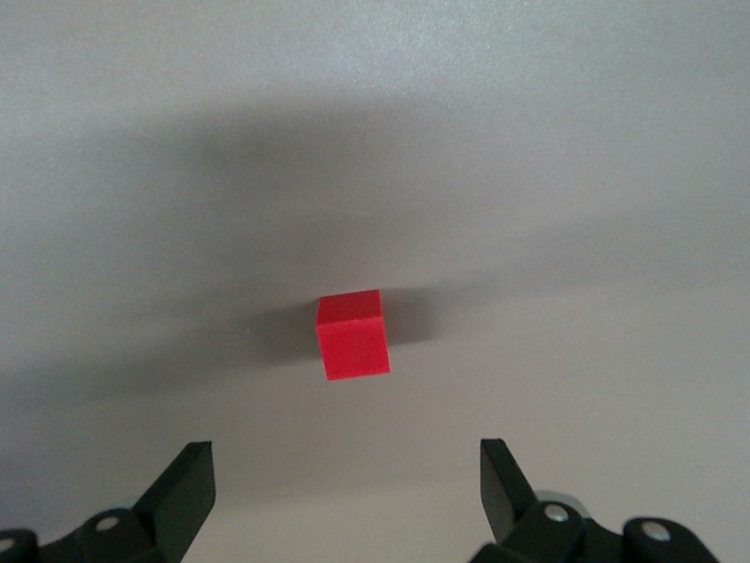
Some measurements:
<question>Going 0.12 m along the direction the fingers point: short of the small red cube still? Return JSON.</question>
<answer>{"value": false}</answer>
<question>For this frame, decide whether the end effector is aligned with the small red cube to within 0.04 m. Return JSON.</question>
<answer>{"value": true}</answer>
